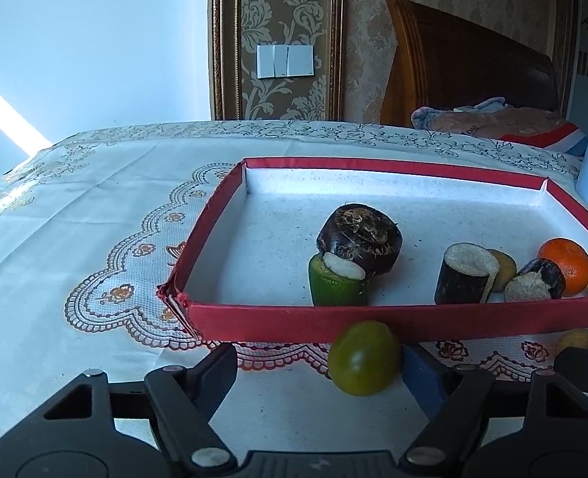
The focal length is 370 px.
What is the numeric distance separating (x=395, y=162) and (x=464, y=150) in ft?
0.805

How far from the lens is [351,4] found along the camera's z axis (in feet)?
3.234

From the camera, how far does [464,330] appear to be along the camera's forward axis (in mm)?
173

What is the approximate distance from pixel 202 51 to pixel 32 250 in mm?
696

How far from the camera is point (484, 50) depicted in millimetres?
1340

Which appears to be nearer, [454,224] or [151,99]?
[454,224]

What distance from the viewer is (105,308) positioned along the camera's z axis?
20.6cm

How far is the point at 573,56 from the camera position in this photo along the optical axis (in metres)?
2.234

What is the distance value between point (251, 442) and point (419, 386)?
7.3 centimetres

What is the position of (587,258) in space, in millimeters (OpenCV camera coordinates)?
(205, 11, 197)

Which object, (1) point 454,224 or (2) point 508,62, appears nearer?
(1) point 454,224

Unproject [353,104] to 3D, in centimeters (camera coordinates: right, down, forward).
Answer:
(19.1, -45.2, 115.8)

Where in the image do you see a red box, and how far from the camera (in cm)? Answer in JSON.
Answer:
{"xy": [421, 319], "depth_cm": 16.4}

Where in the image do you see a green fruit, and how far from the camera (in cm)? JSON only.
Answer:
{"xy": [362, 357], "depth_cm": 14.0}

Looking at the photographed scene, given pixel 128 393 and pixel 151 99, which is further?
pixel 151 99

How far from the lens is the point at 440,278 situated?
0.200 m

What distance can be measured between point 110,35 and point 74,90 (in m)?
0.152

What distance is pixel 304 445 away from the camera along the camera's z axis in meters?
0.134

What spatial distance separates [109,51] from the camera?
2.297ft
